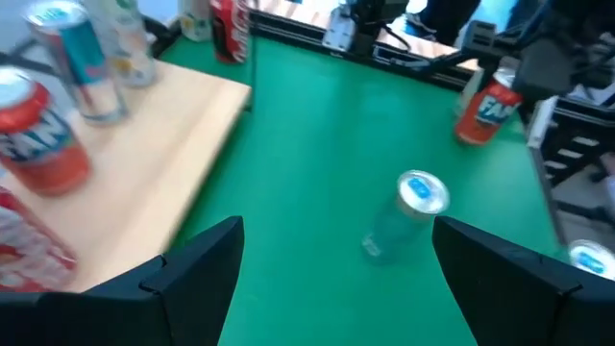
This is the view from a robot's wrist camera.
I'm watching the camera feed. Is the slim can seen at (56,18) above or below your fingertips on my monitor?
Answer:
above
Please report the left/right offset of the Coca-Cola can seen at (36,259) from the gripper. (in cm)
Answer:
left 22.0 centimeters
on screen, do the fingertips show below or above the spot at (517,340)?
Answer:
above
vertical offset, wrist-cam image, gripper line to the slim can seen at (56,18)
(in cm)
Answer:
up 9.8 centimeters
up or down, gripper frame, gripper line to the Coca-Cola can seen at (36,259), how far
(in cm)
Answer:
down 8.5 centimeters
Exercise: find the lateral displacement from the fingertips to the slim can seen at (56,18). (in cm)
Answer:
left 26.3 centimeters
